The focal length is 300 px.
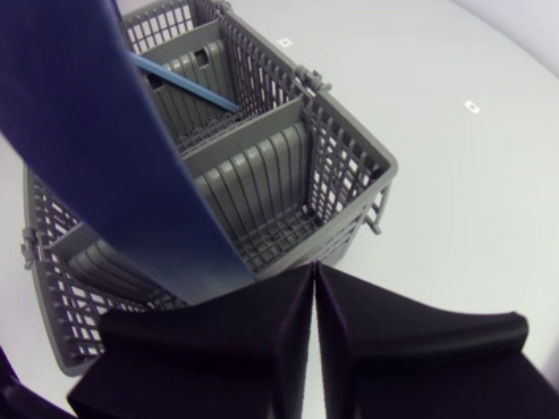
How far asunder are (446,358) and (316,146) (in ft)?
0.433

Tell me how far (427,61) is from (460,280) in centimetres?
26.8

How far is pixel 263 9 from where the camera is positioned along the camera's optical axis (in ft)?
1.211

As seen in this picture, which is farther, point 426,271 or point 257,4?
point 257,4

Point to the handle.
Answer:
(81, 114)

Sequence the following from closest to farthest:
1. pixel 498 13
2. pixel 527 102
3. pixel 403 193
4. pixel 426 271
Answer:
pixel 426 271 < pixel 403 193 < pixel 527 102 < pixel 498 13

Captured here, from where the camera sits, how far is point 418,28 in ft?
1.123

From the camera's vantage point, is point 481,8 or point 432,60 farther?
point 481,8

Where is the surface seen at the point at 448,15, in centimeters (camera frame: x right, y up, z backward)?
(27.6, 32.8, -36.8)

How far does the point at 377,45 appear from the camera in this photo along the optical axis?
319mm

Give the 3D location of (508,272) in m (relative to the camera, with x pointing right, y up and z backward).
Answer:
(0.185, -0.056, -0.191)

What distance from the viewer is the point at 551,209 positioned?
0.689 ft

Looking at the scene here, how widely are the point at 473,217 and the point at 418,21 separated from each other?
0.324 metres

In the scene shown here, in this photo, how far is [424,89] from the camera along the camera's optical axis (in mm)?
282

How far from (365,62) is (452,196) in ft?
0.601

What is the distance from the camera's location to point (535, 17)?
0.281 meters

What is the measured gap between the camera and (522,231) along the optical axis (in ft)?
0.671

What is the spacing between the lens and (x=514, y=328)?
0.113ft
